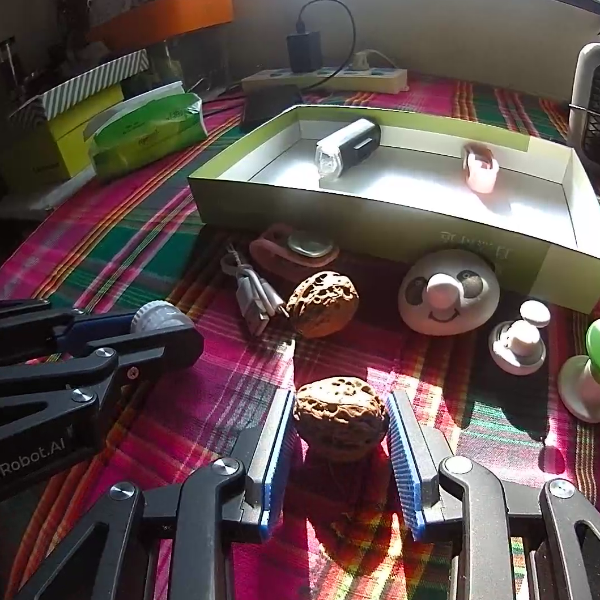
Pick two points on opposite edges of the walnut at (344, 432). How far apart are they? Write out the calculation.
Actual size: about 3.0 cm
Edges: (330, 377), (352, 463)
Size in pixels = sqrt((352 - 330)^2 + (463 - 377)^2) = 89 px
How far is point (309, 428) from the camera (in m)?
0.106
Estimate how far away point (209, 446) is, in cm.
12.3
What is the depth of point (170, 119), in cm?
30.3
